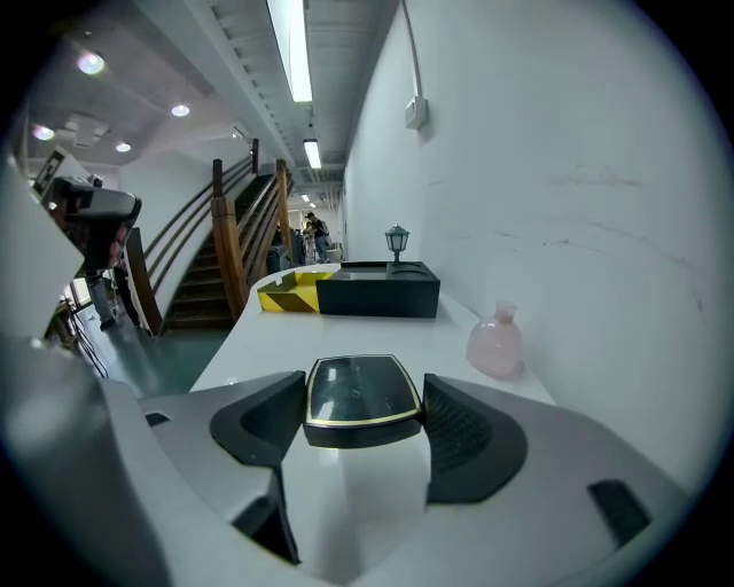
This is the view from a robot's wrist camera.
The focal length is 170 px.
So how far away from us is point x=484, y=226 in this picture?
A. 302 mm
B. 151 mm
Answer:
A.
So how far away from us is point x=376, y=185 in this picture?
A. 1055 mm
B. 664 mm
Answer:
A.
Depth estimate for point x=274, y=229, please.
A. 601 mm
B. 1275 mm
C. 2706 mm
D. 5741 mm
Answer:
C.
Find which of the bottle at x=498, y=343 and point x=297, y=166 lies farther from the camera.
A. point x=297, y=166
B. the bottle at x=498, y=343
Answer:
A.
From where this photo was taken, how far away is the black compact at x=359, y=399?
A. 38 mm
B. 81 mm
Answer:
B.
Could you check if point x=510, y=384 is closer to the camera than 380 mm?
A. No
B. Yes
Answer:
B.
